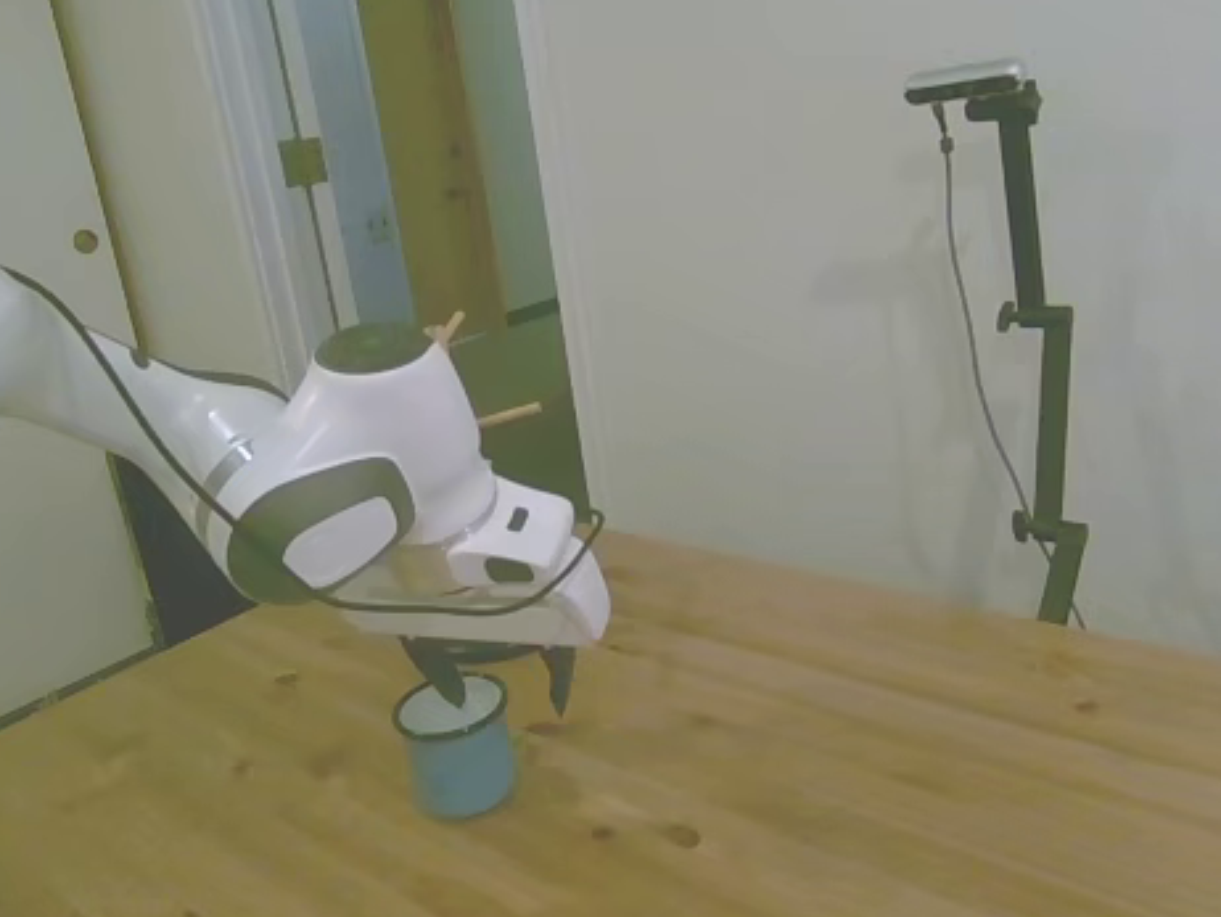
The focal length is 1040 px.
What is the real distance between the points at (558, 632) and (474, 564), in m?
0.09
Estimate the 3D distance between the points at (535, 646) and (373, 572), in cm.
12.8
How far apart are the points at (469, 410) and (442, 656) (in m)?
0.24
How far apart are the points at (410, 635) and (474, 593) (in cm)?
8.8
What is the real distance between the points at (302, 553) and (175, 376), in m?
0.15
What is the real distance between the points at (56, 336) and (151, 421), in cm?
9.4
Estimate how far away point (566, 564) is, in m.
0.70
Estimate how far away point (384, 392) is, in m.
0.60
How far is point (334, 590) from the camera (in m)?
0.60
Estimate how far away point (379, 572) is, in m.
0.73
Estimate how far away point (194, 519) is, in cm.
61.8
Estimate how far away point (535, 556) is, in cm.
67.2
